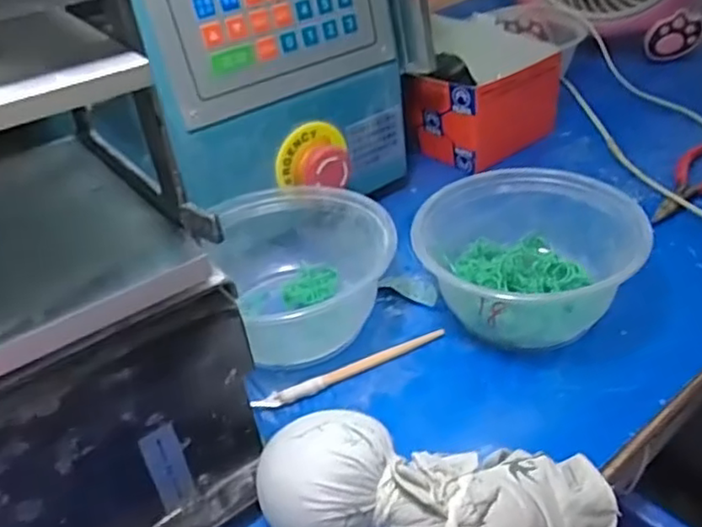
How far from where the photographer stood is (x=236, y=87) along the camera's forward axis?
41.5cm

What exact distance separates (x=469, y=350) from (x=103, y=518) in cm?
21.0

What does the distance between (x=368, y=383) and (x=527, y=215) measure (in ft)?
0.53

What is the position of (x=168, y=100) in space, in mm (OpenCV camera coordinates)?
(-105, -94, 396)

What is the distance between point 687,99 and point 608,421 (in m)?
0.48

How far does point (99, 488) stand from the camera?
0.900 ft

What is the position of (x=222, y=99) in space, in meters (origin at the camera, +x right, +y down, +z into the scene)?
(-0.078, -0.100, 0.412)

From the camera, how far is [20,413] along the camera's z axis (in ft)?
0.77

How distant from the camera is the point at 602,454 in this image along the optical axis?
32.3 centimetres

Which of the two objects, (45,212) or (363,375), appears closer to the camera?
(45,212)

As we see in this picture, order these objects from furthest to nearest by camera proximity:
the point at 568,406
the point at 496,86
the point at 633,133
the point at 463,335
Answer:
the point at 633,133 → the point at 496,86 → the point at 463,335 → the point at 568,406

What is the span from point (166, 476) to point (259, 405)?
0.08 metres

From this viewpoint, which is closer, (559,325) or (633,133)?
(559,325)

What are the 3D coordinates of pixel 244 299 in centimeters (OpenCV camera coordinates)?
(-6.9, 2.4, 44.1)

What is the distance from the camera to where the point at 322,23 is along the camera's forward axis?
1.423ft

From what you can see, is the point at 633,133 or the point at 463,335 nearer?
the point at 463,335

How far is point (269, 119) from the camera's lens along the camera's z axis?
17.28 inches

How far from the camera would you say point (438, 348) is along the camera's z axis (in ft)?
1.29

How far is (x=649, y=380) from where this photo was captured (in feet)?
1.17

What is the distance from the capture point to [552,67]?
1.793 ft

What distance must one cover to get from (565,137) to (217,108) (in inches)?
13.14

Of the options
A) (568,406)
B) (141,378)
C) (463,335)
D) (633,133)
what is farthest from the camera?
(633,133)

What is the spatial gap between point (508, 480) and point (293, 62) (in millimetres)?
292
